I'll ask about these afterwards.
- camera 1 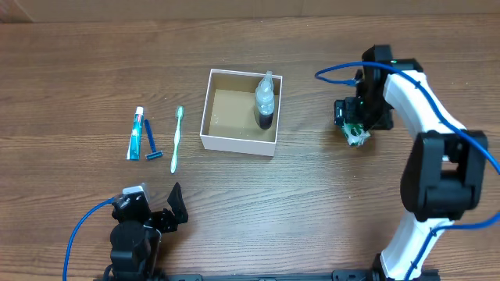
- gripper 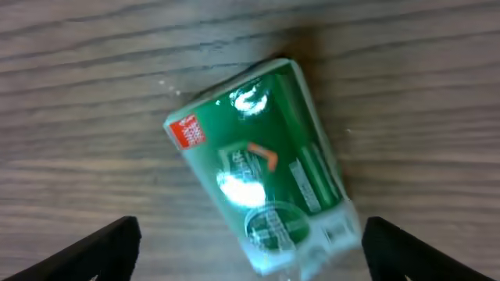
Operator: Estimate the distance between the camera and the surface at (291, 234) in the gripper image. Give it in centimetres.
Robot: 10.8 cm
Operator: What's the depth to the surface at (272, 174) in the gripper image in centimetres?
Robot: 9.6 cm
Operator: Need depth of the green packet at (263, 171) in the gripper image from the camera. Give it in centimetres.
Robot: 9.6 cm
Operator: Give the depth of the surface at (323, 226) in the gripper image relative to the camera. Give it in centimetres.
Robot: 10.6 cm
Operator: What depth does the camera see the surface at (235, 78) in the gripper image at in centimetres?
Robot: 10.9 cm
